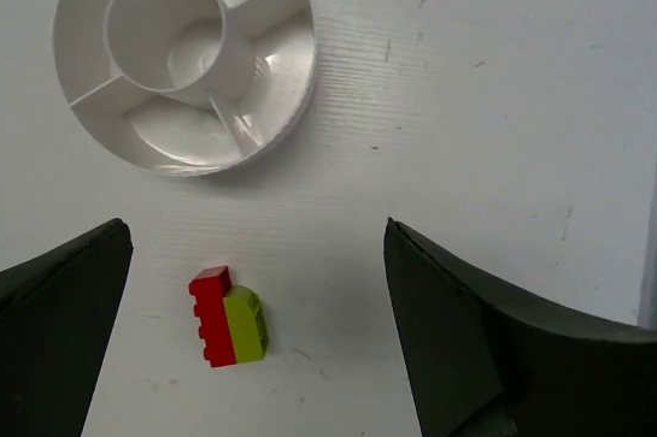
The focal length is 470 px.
**What's the horizontal offset of the red lego at (210, 285) from the tool tip in this view?**
0.040 m to the left

**How far must you still advance to be level with the yellow-green lego at (245, 317)?**
0.050 m

**What's the sideways correction so the jaws line up with the yellow-green lego at (245, 317)?**
0.015 m to the left

**what's the forward distance to the red lego at (210, 285) from the fingertips along the gripper's axis**
0.067 m

